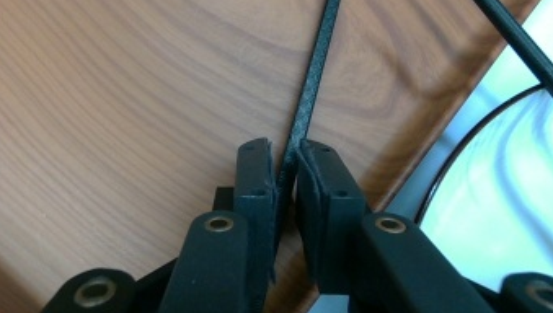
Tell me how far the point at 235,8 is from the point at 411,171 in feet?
0.26

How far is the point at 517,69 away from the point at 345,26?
73mm

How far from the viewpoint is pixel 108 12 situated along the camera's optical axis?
0.11 metres

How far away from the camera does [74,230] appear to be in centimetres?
9.8

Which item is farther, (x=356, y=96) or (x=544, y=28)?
(x=544, y=28)

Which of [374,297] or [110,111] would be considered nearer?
[374,297]

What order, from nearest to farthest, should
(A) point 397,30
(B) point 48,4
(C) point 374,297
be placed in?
(C) point 374,297, (B) point 48,4, (A) point 397,30

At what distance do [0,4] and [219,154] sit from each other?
84 millimetres

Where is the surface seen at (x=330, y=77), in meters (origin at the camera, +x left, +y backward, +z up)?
(-0.019, -0.125, 0.028)

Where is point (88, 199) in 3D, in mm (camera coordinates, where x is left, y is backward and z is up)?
(55, -101, -13)

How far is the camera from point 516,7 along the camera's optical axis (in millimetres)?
145

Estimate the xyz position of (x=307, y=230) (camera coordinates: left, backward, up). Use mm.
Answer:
(-7, -85, -18)

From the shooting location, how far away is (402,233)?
0.07 m

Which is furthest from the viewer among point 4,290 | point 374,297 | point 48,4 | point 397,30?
point 397,30

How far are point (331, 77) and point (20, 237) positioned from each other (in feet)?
0.36

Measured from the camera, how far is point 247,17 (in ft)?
0.40

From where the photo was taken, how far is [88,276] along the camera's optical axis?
0.06m

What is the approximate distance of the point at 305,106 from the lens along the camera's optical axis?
0.391 feet

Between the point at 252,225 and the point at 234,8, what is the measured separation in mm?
82

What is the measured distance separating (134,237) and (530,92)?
127mm

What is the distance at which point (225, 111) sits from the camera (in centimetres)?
11.5

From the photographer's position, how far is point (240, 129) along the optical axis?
11.5 centimetres

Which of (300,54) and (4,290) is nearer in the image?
(4,290)
